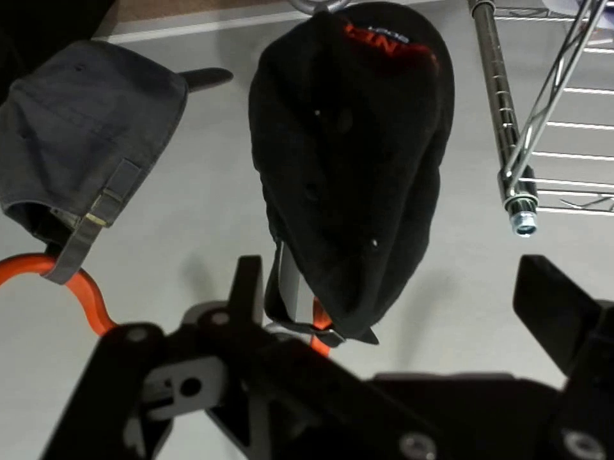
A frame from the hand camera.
Input: please estimate depth for the grey cap at column 84, row 121
Use centimetres. Write numbers in words.
Output: thirty-seven centimetres
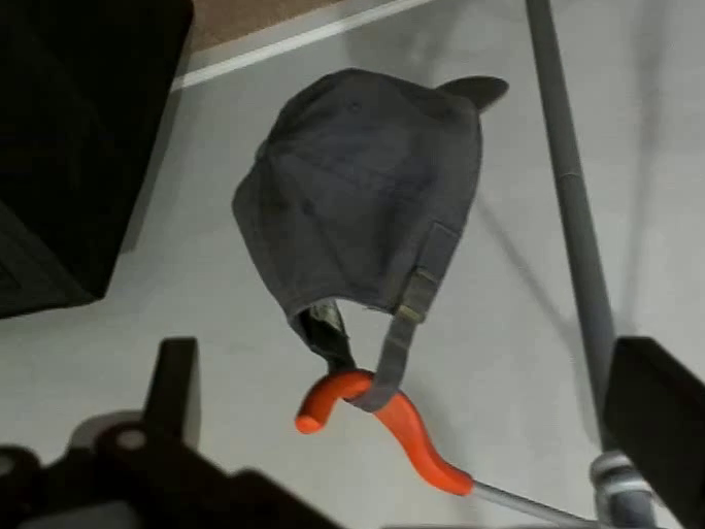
Input: please estimate depth for the orange-tipped hook at column 411, row 436
Use centimetres. Write numbers in words.
Output: forty-two centimetres
